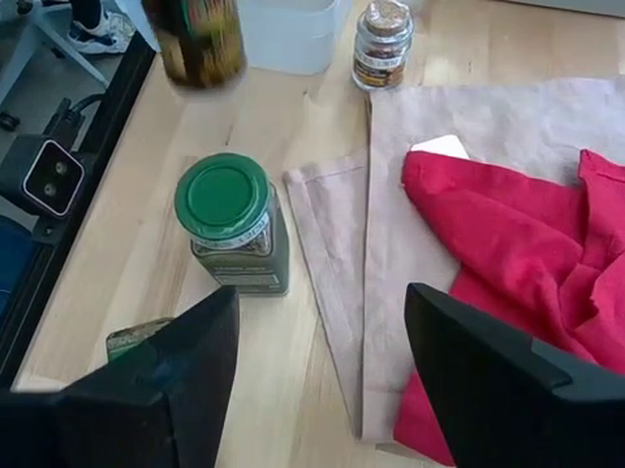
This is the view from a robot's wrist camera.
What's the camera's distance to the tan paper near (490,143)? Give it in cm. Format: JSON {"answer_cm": 31.2}
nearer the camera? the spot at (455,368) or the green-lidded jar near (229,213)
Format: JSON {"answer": "spot at (455,368)"}
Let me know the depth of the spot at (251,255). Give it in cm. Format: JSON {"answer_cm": 20.8}
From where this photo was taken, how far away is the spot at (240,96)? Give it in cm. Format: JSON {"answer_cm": 35.0}
